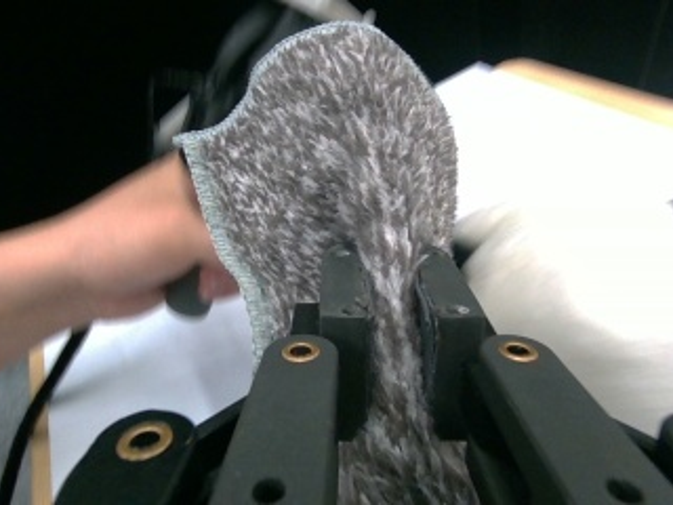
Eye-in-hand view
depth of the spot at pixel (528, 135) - 40.1 centimeters
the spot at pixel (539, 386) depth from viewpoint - 6.3 centimeters
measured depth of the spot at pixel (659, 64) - 121.7 centimeters
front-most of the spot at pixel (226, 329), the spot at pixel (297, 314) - The spot at pixel (297, 314)
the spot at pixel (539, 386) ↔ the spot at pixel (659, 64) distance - 152.8 centimeters
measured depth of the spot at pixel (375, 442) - 8.4 centimeters
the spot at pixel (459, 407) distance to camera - 7.9 centimeters
